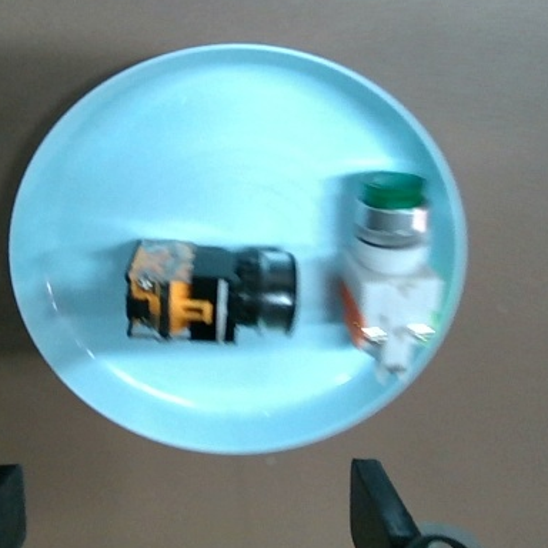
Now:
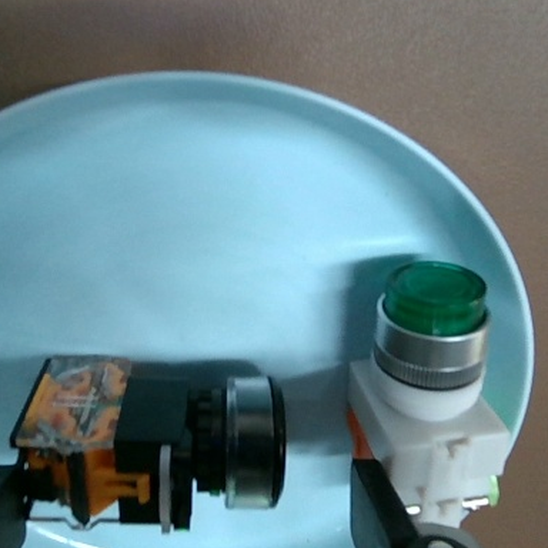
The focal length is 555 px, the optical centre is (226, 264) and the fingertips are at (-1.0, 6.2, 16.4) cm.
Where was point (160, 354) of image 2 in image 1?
[213, 240]
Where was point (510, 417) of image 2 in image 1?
[445, 275]
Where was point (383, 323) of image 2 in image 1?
[361, 211]
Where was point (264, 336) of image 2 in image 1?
[283, 227]
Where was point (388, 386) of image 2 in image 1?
[365, 252]
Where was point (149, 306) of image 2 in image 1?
[206, 206]
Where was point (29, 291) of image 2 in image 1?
[128, 196]
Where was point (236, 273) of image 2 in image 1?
[265, 183]
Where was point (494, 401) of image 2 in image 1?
[434, 266]
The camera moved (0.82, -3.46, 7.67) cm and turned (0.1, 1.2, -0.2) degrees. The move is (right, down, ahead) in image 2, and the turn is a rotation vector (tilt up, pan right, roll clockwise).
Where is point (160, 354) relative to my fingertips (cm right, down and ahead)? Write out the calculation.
In image 1: (213, 240)
Lens distortion: small
Without the rotation = (213, 240) rotated by (-0.1, -1.2, 0.2) degrees = (201, 241)
Parallax in y = 241 − 354 = -113 px
Pixels from centre = 241 − 264 = -23 px
Depth = (focal length × move down − pixels from centre × move ahead) ÷ parallax = (555 × (-3.46) − (-23) × 7.67) ÷ (-113) = (-1920.3 − (-176.41)) ÷ (-113) = -1743.89 ÷ (-113) = 15.4 cm
Right of the camera = (x − centre x) × depth ÷ focal length = (160 − 226) × 15.4 ÷ 555 = -1.8 cm
Down from the camera = (y − centre y) × depth ÷ focal length = (354 − 264) × 15.4 ÷ 555 = 2.5 cm
Offset = (right, down, depth) − fingertips = (-1.8, 2.5, 15.4) − (-1.0, 6.2, 16.4) = (-0.8, -3.7, -1.0) cm
Would closing now pinch that exact spot? no
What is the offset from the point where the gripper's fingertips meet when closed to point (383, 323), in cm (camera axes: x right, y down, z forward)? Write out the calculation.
In image 1: (361, 211)
Lens distortion: small
Without the rotation = (361, 211) rotated by (-0.1, -1.2, 0.2) degrees = (349, 213)
Parallax in y = 213 − 323 = -110 px
Pixels from centre = 213 − 264 = -51 px
Depth = (focal length × move down − pixels from centre × move ahead) ÷ parallax = (555 × (-3.46) − (-51) × 7.67) ÷ (-110) = (-1920.3 − (-391.17)) ÷ (-110) = -1529.13 ÷ (-110) = 13.9 cm
Right of the camera = (x − centre x) × depth ÷ focal length = (383 − 226) × 13.9 ÷ 555 = 3.9 cm
Down from the camera = (y − centre y) × depth ÷ focal length = (323 − 264) × 13.9 ÷ 555 = 1.5 cm
Offset = (right, down, depth) − fingertips = (3.9, 1.5, 13.9) − (-1.0, 6.2, 16.4) = (4.9, -4.7, -2.5) cm
Would closing now pinch that exact spot? no
